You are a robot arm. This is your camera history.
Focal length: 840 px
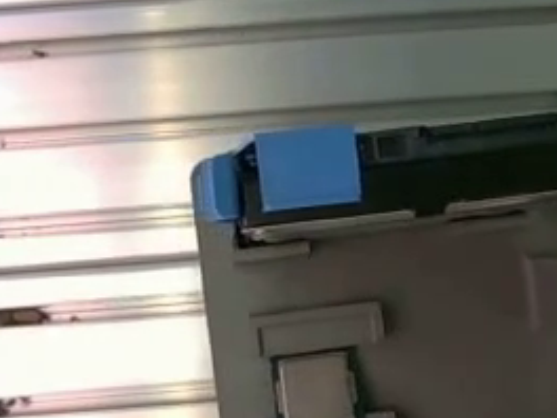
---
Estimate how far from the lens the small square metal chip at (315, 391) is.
14.0 inches
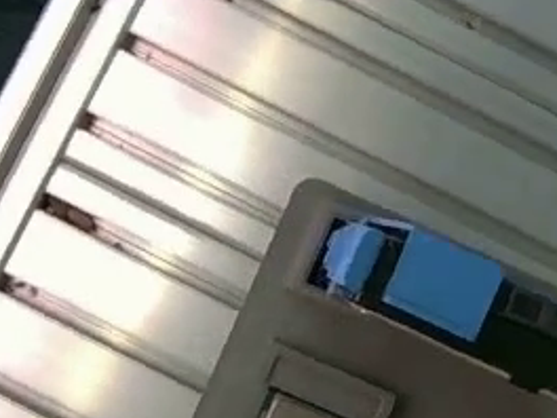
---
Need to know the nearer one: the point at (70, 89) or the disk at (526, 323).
The disk at (526, 323)
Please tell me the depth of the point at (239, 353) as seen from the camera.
14.2 inches
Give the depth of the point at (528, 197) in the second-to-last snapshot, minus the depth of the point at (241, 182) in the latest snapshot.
-5.7 inches
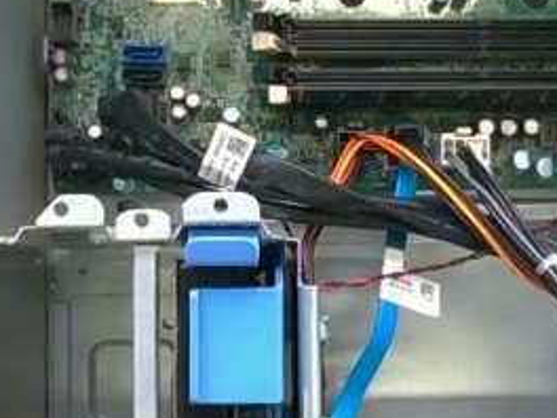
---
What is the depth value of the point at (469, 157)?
11.8 inches
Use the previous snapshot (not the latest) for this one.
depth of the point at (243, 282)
14.6 inches
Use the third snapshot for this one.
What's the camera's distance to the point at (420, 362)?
13.7 inches
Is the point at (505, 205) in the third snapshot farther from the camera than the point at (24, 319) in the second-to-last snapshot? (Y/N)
N
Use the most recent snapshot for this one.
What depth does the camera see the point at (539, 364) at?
13.7 inches
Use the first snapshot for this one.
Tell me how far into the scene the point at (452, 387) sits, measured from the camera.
14.3 inches
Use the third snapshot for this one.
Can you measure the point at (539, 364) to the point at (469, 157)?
4.1 inches
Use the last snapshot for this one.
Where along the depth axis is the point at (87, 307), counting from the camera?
13.6 inches
